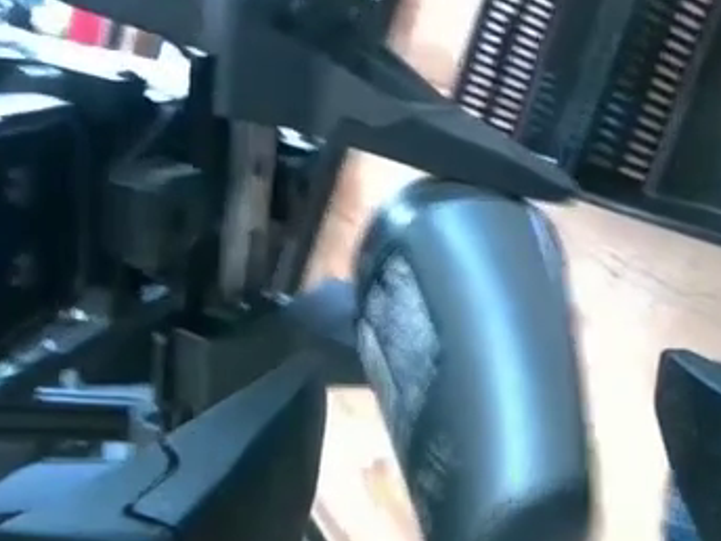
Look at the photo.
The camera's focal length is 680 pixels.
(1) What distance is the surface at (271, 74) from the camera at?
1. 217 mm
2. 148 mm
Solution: 2. 148 mm
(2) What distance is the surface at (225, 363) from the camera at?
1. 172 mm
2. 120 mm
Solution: 1. 172 mm
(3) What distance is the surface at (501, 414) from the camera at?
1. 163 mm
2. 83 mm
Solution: 2. 83 mm
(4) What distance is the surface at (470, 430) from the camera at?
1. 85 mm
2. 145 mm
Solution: 1. 85 mm
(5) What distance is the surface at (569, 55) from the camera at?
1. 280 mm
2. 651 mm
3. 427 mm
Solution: 3. 427 mm
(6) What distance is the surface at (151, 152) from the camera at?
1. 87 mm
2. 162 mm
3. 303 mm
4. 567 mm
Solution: 2. 162 mm
